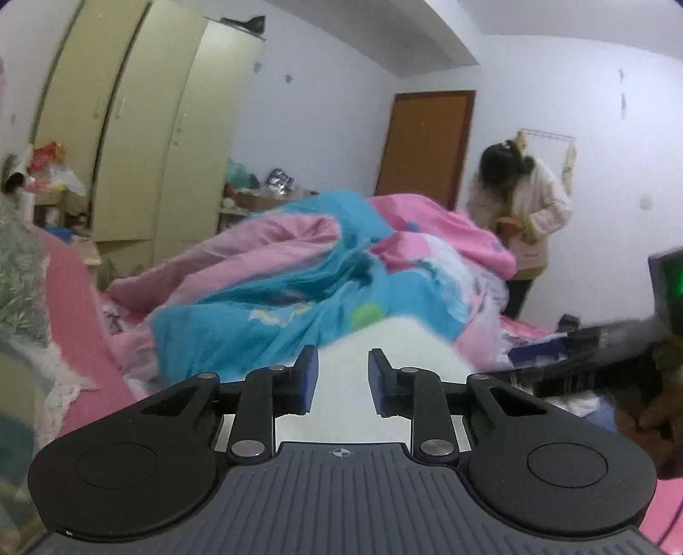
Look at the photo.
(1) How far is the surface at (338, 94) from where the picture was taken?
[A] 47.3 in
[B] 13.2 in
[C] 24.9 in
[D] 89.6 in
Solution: [D]
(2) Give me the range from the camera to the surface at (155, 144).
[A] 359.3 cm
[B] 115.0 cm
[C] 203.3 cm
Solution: [B]
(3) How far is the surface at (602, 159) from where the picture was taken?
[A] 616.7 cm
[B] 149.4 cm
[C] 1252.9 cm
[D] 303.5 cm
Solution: [B]
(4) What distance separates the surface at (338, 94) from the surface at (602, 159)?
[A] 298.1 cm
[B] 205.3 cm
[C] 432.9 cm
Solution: [B]
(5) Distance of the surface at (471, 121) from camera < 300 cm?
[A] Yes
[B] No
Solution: [A]
